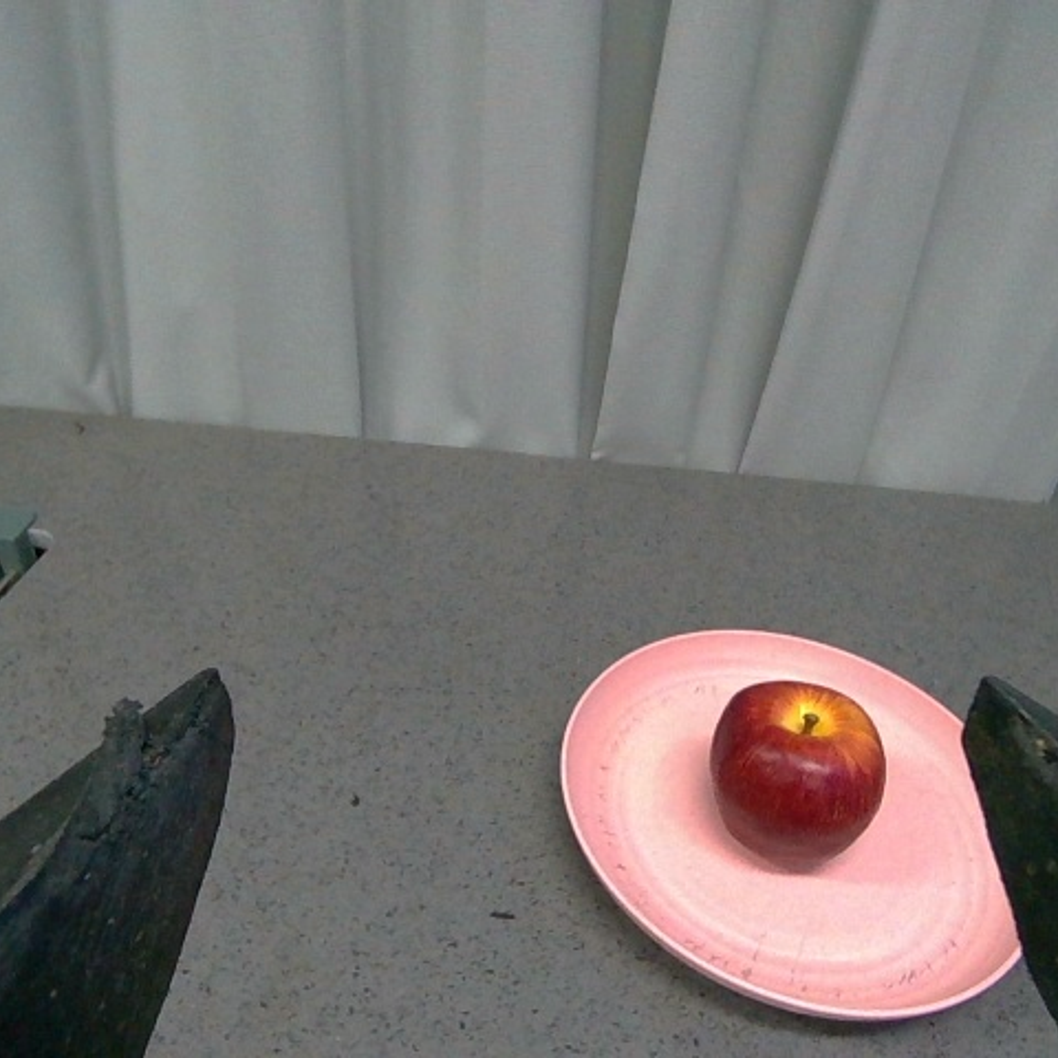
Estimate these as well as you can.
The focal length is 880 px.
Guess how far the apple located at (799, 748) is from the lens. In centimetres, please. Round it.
roughly 39 cm
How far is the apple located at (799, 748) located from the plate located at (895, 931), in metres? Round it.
roughly 0.10 m
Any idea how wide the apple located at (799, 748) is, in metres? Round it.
roughly 0.07 m
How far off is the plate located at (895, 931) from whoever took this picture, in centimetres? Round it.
roughly 39 cm
